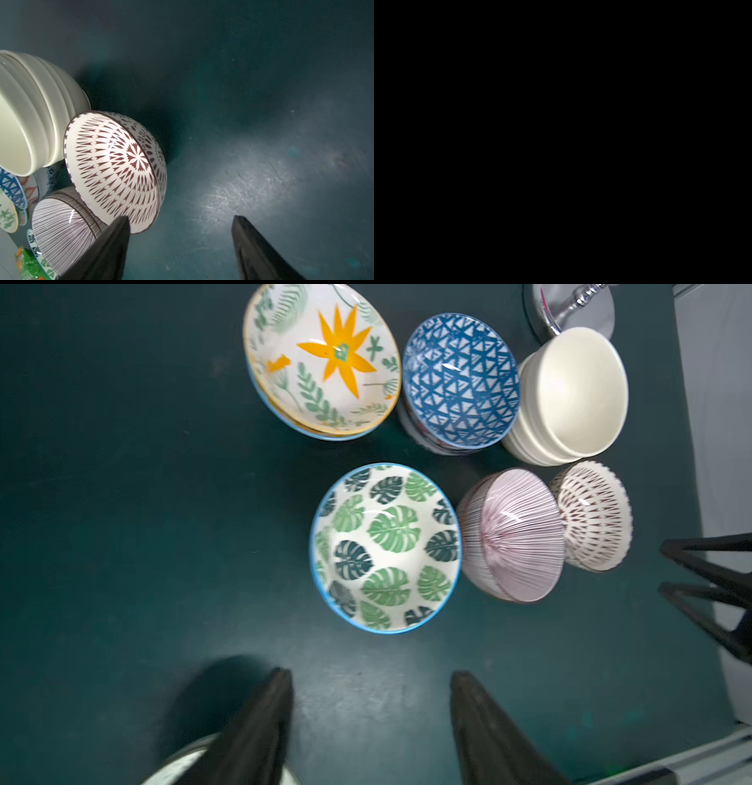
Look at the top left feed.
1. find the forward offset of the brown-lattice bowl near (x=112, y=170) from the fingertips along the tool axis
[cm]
Around 8.6cm to go.
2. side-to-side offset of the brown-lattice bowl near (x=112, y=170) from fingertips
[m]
0.074m left, approximately.
